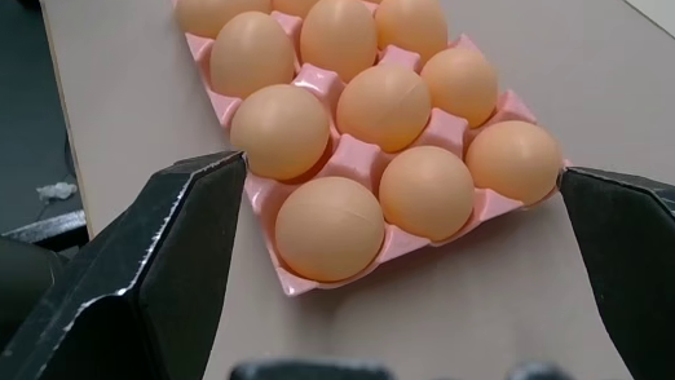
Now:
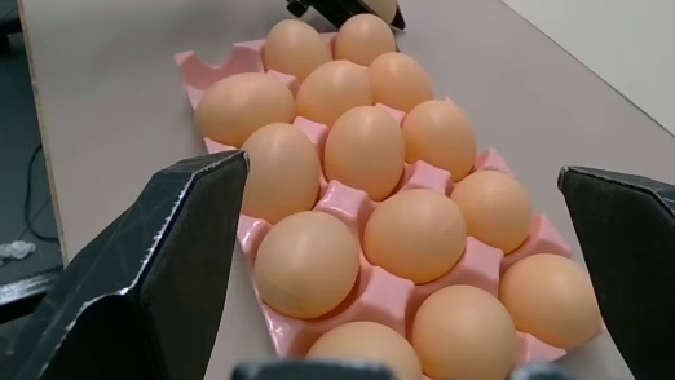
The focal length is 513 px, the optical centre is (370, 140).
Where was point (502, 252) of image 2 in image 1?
[467, 121]
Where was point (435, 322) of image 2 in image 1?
[398, 176]
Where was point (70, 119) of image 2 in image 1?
[69, 32]
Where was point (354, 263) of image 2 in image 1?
[325, 132]
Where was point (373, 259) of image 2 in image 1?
[343, 129]
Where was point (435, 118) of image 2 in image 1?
[405, 4]
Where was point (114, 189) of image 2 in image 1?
[112, 90]
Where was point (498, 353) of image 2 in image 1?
[453, 200]
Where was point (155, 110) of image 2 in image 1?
[148, 20]
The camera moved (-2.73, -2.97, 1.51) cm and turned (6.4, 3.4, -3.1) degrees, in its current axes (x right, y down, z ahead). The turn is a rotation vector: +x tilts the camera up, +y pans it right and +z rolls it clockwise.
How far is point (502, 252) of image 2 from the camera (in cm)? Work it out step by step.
Same point in image 1: (467, 121)
Lens distortion: small
Corrected for the turn = (467, 121) rotated by (-6.4, -3.4, 3.1) degrees = (435, 183)
Shift in y = 183 − 252 = -69 px
Pixels from centre = 183 − 140 = 43 px
Depth = (focal length × move down − pixels from centre × move ahead) ÷ shift = (513 × (-2.97) − 43 × 1.51) ÷ (-69) = (-1523.61 − 64.93) ÷ (-69) = -1588.54 ÷ (-69) = 23.0 cm
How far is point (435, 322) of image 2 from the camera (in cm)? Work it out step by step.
Same point in image 1: (398, 176)
Lens distortion: small
Corrected for the turn = (398, 176) rotated by (-6.4, -3.4, 3.1) degrees = (364, 235)
Shift in y = 235 − 322 = -87 px
Pixels from centre = 235 − 140 = 95 px
Depth = (focal length × move down − pixels from centre × move ahead) ÷ shift = (513 × (-2.97) − 95 × 1.51) ÷ (-87) = (-1523.61 − 143.45) ÷ (-87) = -1667.06 ÷ (-87) = 19.2 cm
